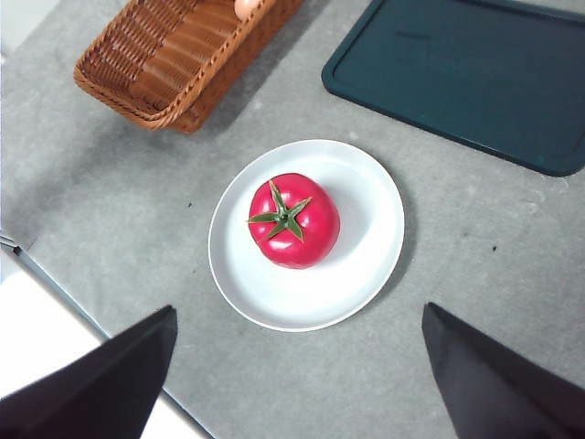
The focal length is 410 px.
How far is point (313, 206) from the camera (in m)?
0.330
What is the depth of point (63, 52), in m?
0.629
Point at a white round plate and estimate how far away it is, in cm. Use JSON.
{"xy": [366, 248], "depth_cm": 36.3}
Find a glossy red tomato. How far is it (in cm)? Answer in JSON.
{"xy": [292, 220], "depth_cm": 32.4}
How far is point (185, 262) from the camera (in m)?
0.420
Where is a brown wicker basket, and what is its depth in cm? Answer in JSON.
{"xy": [175, 55], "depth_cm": 53.6}
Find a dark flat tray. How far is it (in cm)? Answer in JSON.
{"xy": [466, 77], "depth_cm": 39.8}
